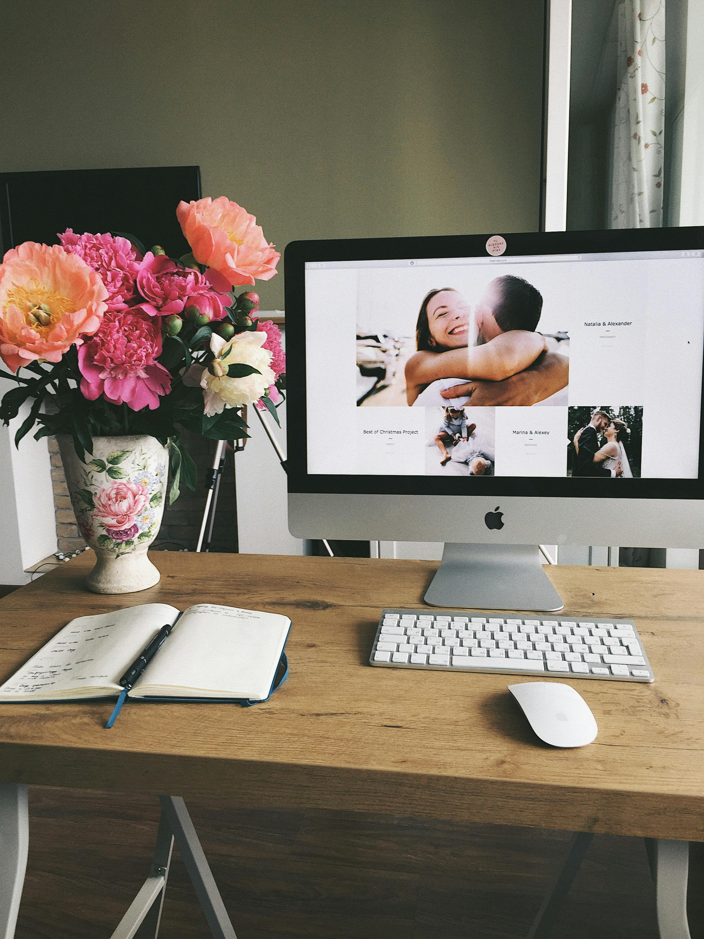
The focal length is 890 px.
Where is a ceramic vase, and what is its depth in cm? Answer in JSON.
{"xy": [117, 506], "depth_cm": 101.6}
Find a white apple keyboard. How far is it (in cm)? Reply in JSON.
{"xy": [511, 646], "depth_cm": 87.1}
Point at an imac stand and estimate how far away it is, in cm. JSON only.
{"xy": [493, 578], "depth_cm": 104.9}
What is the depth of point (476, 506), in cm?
103.6
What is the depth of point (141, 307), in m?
0.932
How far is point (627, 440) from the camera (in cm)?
99.8
